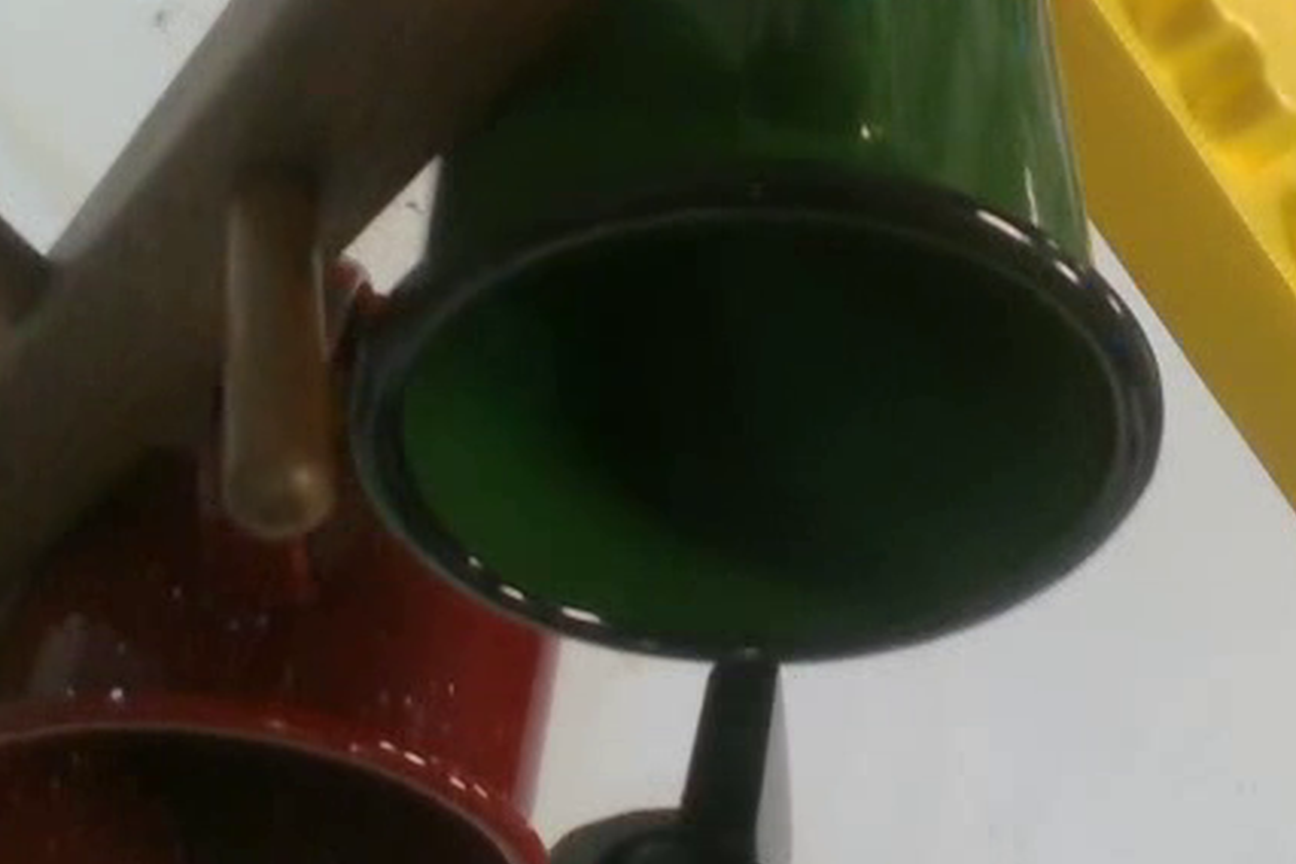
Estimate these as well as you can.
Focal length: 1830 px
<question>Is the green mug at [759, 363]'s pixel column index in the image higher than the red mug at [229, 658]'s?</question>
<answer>yes</answer>
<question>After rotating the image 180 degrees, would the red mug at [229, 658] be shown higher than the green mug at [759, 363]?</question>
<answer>yes</answer>
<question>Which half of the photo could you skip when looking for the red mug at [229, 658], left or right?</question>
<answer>right</answer>
